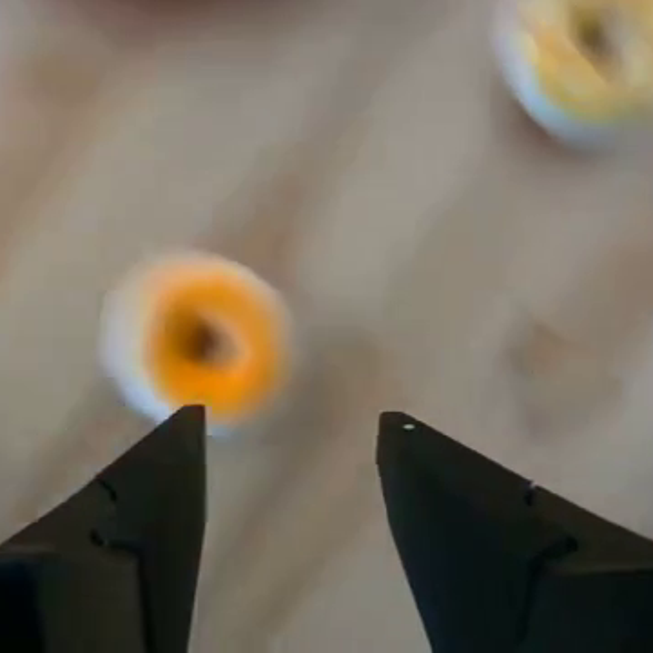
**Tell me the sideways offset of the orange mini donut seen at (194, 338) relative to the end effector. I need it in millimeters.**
26 mm left

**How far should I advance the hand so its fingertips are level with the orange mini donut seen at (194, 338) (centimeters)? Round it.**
7 cm

